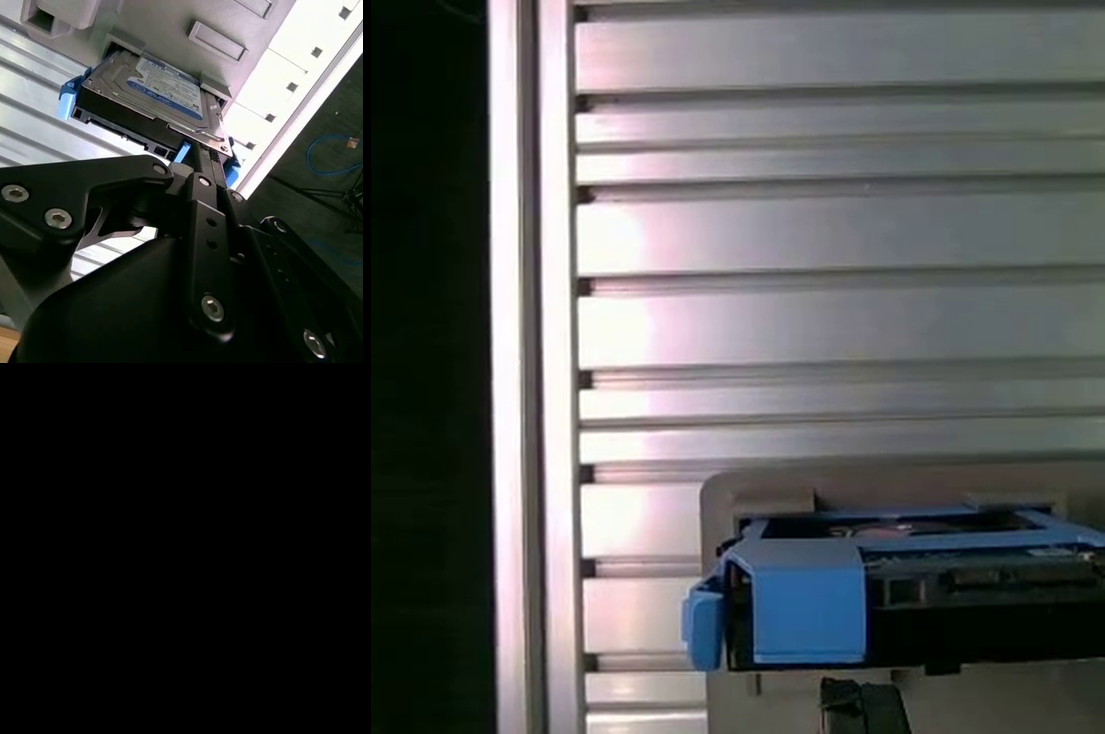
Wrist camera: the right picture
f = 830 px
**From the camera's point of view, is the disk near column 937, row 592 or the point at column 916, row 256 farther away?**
the point at column 916, row 256

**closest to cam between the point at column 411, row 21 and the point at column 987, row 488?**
the point at column 987, row 488

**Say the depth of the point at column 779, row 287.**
13.8 inches

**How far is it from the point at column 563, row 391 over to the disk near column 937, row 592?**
8.3 inches

